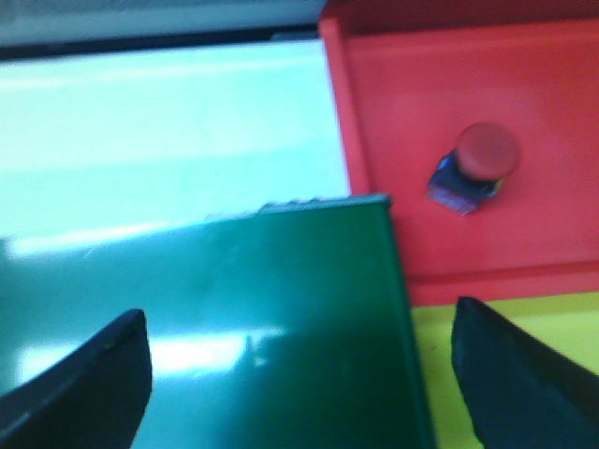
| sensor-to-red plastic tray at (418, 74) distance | 384 mm. |
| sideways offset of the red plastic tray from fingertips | Right 96 mm. |
